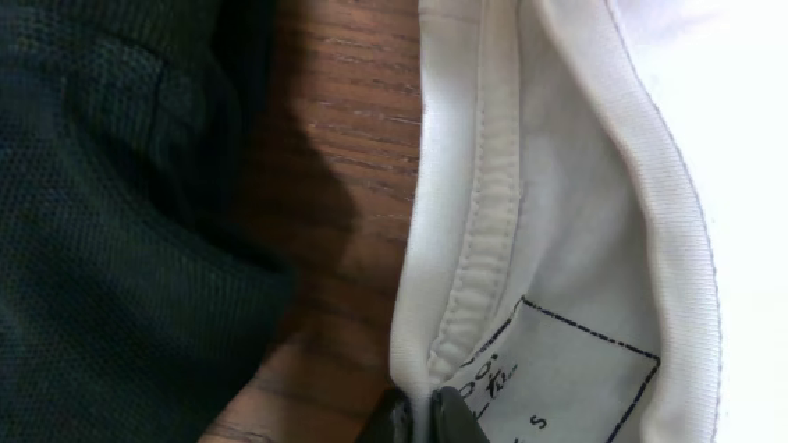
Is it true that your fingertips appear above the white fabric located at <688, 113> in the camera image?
no
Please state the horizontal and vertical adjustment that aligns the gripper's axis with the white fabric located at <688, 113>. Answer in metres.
0.061 m right, 0.056 m up
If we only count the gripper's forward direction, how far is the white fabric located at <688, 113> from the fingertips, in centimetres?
3.4 cm
